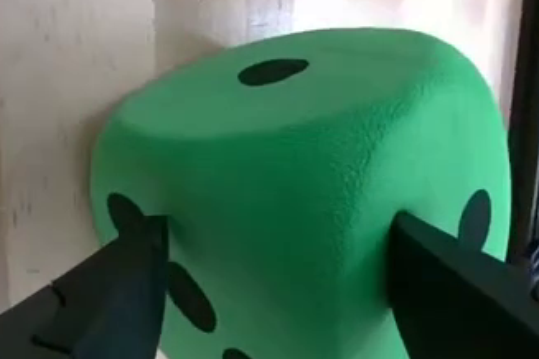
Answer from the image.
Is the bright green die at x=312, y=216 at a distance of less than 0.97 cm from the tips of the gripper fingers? Nope.
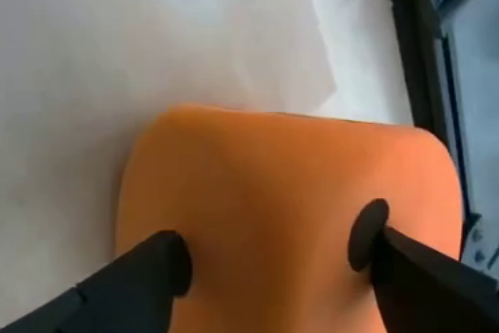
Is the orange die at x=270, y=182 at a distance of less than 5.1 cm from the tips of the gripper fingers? Yep.
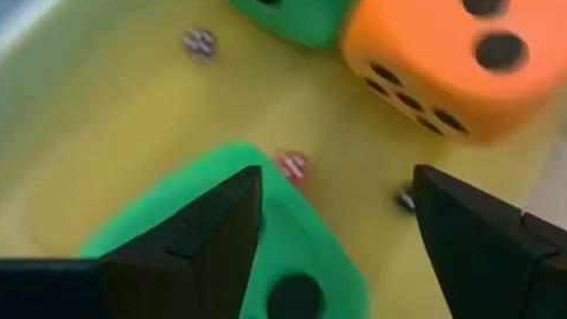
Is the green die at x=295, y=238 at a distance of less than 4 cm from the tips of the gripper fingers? Yep.
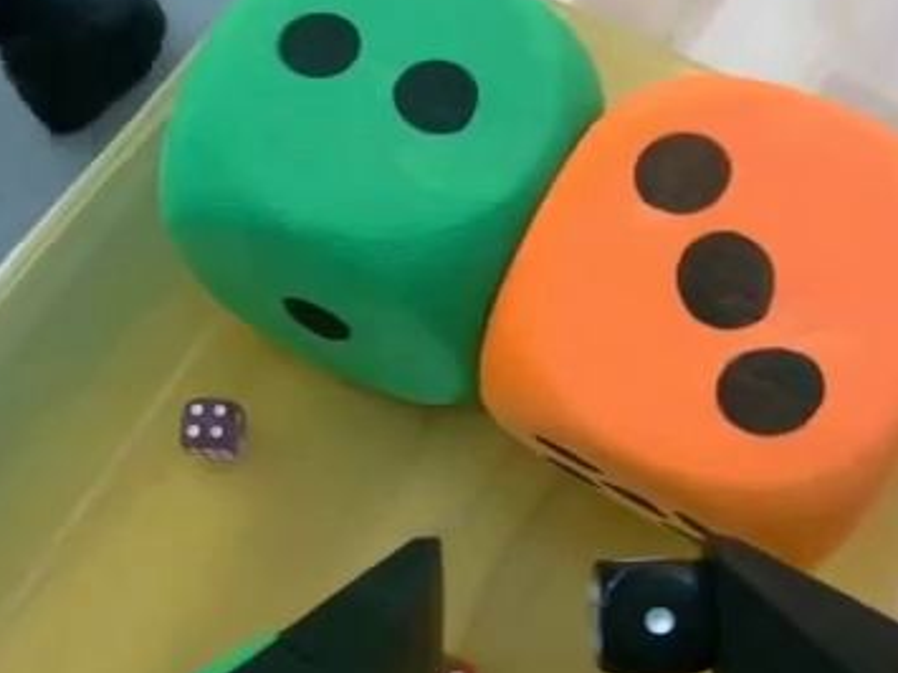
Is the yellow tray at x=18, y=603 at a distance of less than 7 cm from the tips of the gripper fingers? Nope.
